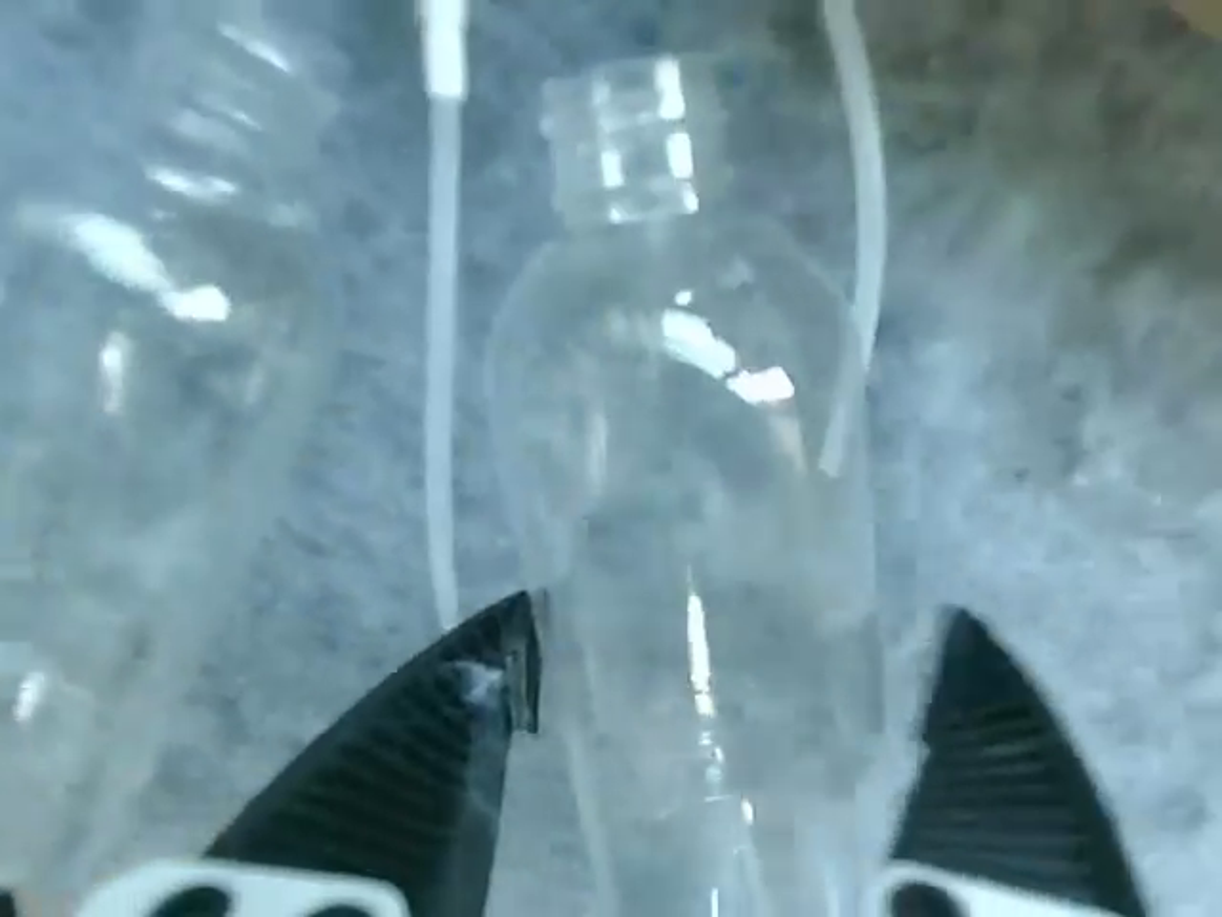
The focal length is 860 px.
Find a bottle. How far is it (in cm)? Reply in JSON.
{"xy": [673, 344], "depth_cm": 10.9}
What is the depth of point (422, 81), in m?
0.105
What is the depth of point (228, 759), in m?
0.142
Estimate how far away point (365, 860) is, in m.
0.079
